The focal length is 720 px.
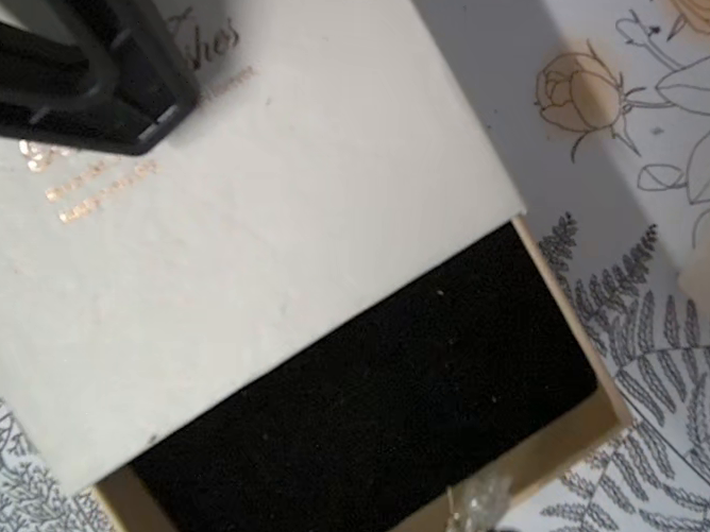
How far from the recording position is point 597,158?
150 millimetres

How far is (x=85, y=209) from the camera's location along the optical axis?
125mm

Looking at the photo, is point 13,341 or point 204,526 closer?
point 13,341

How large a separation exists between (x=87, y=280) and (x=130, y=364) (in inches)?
0.59

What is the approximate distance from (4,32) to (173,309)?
0.161 feet

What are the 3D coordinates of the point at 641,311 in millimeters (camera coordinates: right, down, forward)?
(66, 10, 158)

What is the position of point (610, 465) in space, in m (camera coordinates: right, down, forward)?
(0.061, 0.043, 0.166)

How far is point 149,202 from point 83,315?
21mm

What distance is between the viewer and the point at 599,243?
15.5 cm

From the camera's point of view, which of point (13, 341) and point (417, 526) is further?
point (417, 526)

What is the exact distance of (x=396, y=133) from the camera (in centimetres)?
11.7

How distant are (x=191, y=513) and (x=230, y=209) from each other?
0.208 ft

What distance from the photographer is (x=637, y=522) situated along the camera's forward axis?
169 mm

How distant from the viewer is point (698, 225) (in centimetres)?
15.2

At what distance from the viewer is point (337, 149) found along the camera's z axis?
4.67 inches

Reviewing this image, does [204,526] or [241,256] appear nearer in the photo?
[241,256]

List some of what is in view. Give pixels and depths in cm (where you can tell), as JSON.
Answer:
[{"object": "open-drawer box", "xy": [308, 189], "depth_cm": 12.1}, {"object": "earring", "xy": [484, 497]}]

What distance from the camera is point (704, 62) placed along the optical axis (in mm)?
144
